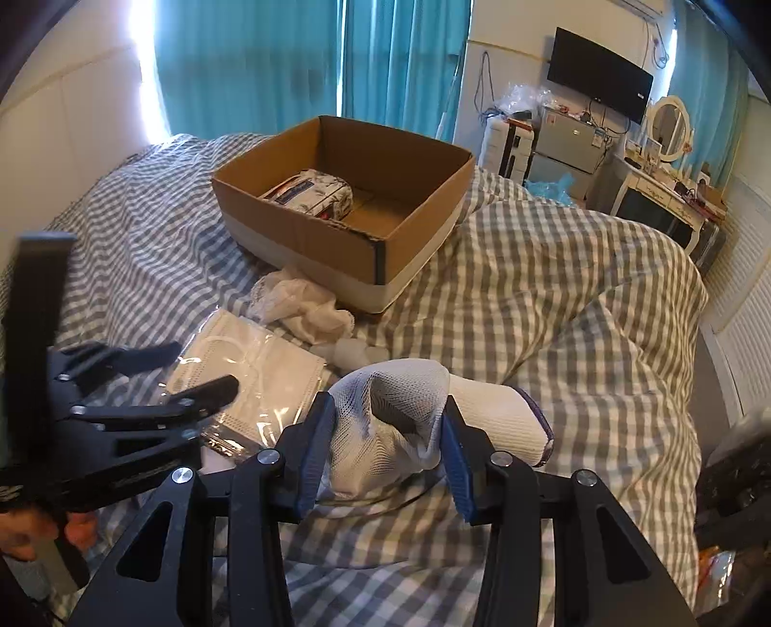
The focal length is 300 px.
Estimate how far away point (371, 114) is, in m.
1.870
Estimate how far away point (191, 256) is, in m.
0.315
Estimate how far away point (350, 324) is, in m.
0.237
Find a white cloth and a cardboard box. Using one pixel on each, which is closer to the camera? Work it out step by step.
White cloth: at (285, 297), depth ≈ 23.9 cm
Cardboard box: at (410, 181), depth ≈ 33.8 cm
Depths: 23.9 < 33.8
Closer to the camera: white cloth
